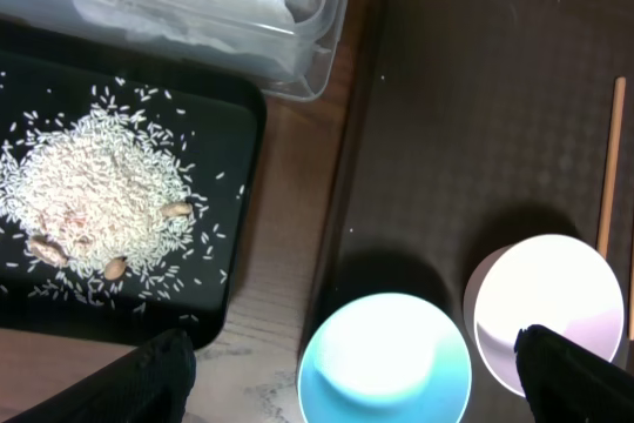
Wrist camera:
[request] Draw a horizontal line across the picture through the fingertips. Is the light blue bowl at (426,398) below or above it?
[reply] Below.
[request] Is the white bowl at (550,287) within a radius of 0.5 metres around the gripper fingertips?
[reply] Yes.
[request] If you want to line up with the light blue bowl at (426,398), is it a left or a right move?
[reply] Right.
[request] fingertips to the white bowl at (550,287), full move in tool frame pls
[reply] 16.4 centimetres right, then 12.3 centimetres down, then 18.5 centimetres forward.
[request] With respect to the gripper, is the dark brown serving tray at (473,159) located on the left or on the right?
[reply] Right.
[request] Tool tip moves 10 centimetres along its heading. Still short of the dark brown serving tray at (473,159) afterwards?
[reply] Yes.
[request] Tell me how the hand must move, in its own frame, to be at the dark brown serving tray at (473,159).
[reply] 10.1 centimetres right, then 2.8 centimetres down, then 23.6 centimetres forward.
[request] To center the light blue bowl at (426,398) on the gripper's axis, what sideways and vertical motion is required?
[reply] 5.6 centimetres right, then 17.9 centimetres down.
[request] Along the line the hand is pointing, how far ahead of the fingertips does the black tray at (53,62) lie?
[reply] 21.9 centimetres.
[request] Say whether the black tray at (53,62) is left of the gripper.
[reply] Yes.
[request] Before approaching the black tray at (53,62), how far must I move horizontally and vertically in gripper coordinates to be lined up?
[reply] 21.5 centimetres left, then 4.9 centimetres up.
